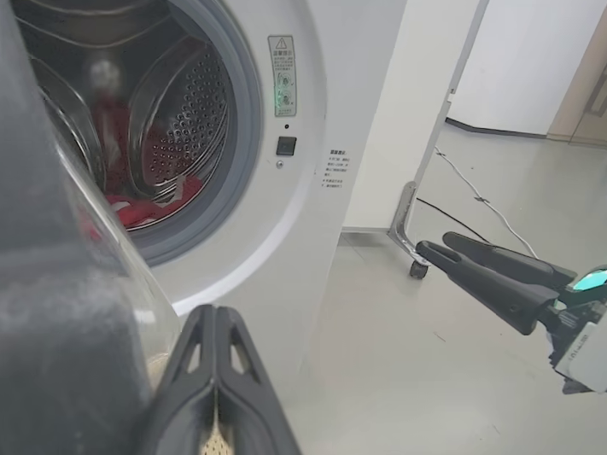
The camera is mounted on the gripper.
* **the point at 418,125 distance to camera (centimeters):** 117.9
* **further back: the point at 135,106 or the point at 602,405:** point at 602,405
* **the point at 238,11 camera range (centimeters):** 38.1
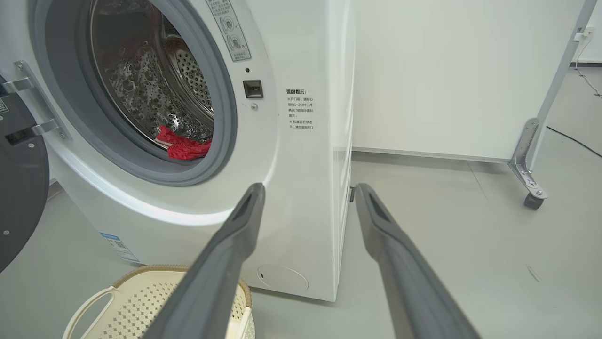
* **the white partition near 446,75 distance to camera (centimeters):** 66.8
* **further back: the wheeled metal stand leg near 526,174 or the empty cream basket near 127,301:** wheeled metal stand leg
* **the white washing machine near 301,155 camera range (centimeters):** 27.8
